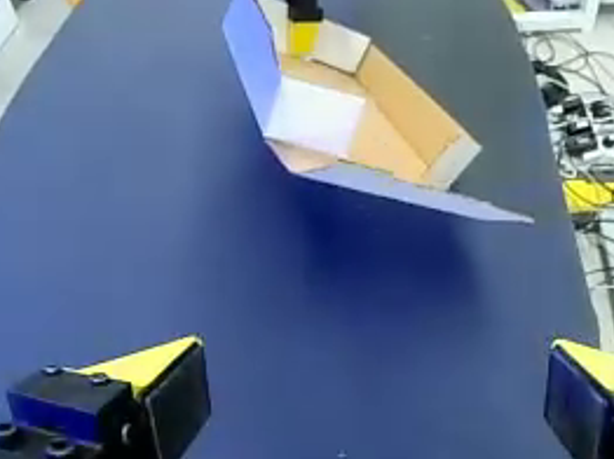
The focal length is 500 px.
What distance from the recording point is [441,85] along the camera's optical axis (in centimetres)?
44.8

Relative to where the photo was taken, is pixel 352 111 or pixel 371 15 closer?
pixel 352 111

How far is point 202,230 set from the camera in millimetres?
418

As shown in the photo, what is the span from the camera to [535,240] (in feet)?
1.131

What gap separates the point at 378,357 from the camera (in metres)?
0.328

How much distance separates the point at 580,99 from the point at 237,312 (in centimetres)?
133.8

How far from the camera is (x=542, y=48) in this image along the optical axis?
1490mm

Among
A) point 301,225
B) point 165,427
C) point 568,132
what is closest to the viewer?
point 165,427

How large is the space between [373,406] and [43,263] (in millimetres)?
338

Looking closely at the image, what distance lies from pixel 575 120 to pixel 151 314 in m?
1.285

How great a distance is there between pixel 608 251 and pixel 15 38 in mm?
3136

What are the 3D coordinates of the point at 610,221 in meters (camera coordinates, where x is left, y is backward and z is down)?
(-0.721, -1.028, -0.003)

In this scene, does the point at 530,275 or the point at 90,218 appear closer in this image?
the point at 530,275

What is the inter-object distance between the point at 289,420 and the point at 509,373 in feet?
0.490

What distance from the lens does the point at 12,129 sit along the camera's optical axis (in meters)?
0.580

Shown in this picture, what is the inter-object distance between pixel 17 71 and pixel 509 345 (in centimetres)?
272.4

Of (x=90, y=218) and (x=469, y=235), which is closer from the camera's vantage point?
(x=469, y=235)

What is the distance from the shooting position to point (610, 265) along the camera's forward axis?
969 mm

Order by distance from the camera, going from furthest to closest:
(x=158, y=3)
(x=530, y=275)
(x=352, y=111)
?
(x=158, y=3) → (x=530, y=275) → (x=352, y=111)

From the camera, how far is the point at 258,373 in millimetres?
341

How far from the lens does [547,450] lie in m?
0.266

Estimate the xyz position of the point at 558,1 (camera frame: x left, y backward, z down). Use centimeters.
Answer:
(-91.1, -150.1, -83.0)

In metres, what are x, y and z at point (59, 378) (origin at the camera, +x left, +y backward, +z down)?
(0.048, -0.083, 0.029)
